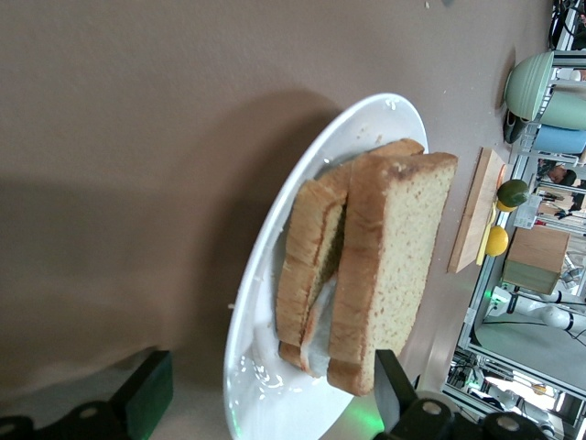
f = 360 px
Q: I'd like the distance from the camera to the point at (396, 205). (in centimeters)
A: 16.0cm
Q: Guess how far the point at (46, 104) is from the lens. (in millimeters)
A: 93mm
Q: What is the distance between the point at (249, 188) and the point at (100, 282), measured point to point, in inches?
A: 2.9in
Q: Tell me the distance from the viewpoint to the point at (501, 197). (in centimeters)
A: 86.1cm
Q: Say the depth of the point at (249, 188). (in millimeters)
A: 166mm
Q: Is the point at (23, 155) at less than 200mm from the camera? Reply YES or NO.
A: YES
